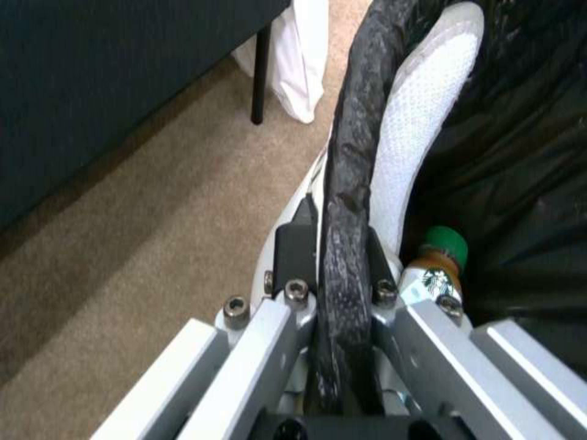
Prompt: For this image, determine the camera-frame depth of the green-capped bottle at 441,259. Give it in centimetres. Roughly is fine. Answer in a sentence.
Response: The green-capped bottle at 441,259 lies at roughly 26 centimetres from the camera.

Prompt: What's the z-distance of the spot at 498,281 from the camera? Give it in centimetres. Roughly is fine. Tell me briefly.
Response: The spot at 498,281 sits 25 centimetres from the camera.

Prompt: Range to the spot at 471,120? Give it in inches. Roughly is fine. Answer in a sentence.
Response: From the lens, the spot at 471,120 is about 9 inches away.

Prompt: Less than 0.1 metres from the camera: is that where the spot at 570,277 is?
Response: no

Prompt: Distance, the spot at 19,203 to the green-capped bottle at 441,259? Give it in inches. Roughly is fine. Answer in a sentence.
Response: In the real scene, the spot at 19,203 and the green-capped bottle at 441,259 are separated by 14 inches, point to point.

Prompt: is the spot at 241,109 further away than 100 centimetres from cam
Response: no

